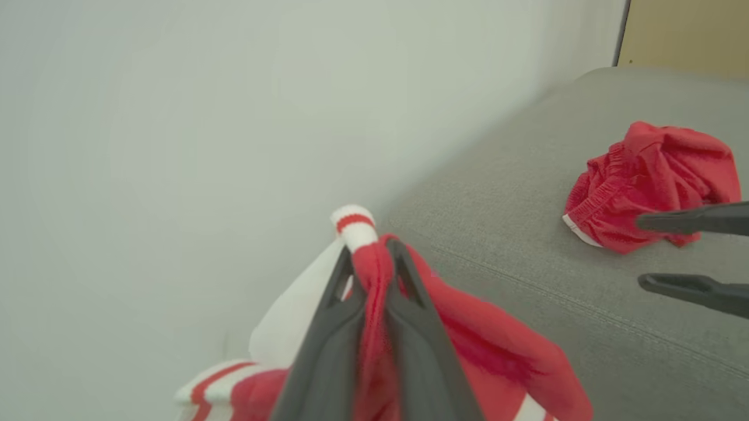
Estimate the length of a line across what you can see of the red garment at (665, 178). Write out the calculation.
Physical size ~ 15.3 cm
Opposite edges: (596, 243), (711, 136)
Apparent size = sqrt((711 - 596)**2 + (243 - 136)**2) = 157 px
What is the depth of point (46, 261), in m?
0.33
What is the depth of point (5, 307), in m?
0.31
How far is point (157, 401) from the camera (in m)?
0.46
